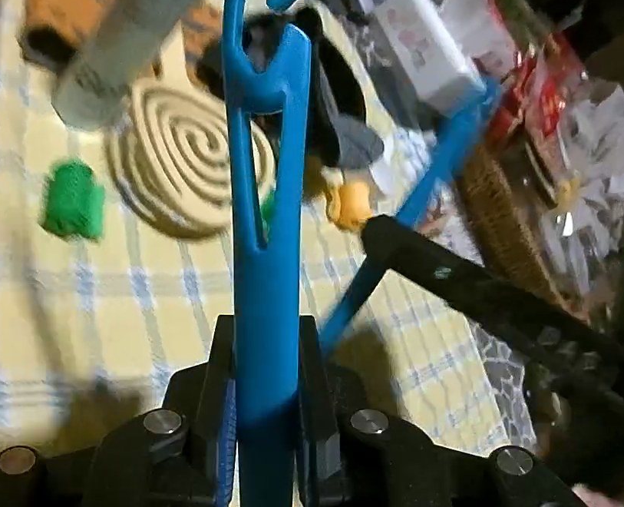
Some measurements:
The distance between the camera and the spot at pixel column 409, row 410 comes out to 31.9cm.
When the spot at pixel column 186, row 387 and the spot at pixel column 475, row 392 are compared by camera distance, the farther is the spot at pixel column 475, row 392.
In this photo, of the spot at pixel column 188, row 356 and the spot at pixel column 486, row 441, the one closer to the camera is the spot at pixel column 188, row 356.
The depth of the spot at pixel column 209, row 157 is 23.0cm.
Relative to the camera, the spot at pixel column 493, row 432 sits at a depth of 40.4cm.
